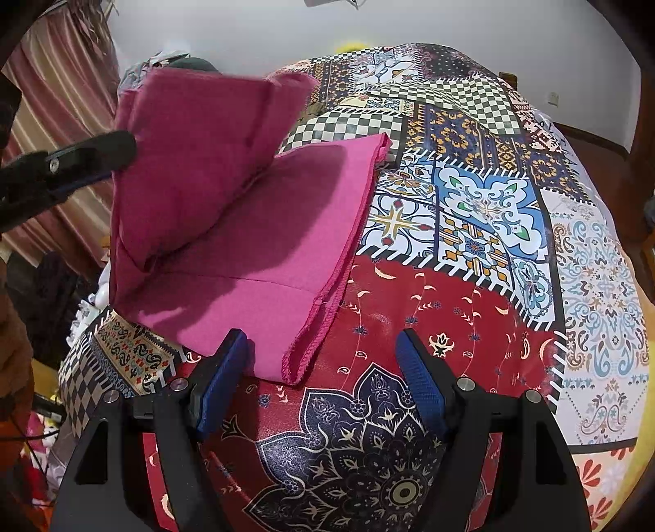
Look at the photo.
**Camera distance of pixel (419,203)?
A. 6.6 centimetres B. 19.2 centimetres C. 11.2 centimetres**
B

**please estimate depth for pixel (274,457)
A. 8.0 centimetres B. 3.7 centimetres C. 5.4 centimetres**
A

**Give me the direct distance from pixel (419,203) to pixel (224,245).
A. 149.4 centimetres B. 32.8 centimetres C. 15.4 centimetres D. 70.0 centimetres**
C

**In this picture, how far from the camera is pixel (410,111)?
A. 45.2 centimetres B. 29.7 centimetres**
B

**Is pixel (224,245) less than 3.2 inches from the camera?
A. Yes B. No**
B

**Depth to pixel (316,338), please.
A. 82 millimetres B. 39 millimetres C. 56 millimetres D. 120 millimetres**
D

